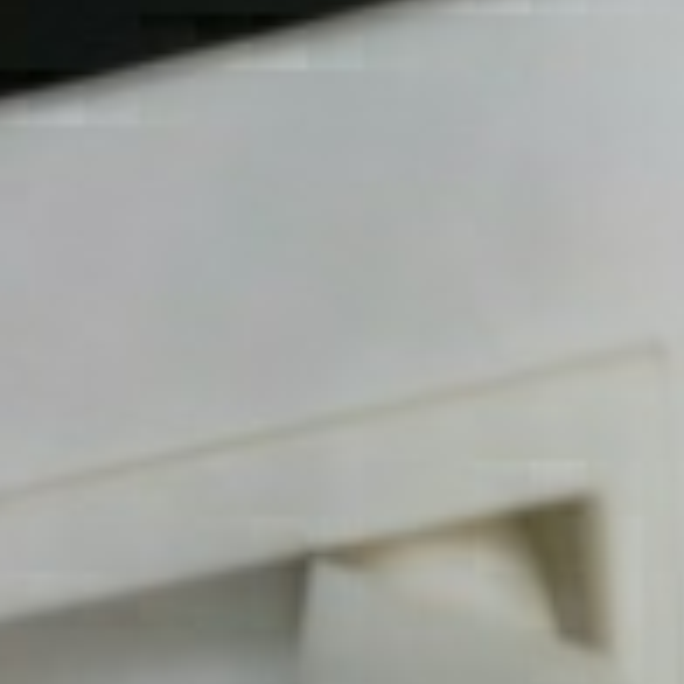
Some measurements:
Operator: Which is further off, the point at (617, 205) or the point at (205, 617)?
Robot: The point at (205, 617) is farther.
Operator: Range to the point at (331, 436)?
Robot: Maybe 4.2 inches.
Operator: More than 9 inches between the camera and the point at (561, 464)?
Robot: no
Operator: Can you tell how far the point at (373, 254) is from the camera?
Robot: It's about 4.1 inches away.
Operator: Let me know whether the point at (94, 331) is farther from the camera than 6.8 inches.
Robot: no
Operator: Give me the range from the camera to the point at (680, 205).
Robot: Maybe 4.1 inches.
